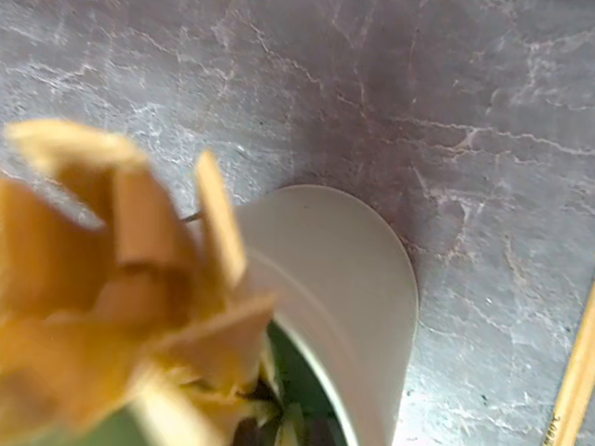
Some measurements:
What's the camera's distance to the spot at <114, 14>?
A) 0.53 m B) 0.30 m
B
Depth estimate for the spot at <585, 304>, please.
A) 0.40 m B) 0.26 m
B
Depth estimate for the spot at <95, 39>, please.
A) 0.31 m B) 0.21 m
A
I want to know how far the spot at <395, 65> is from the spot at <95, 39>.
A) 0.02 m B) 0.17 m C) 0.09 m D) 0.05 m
B
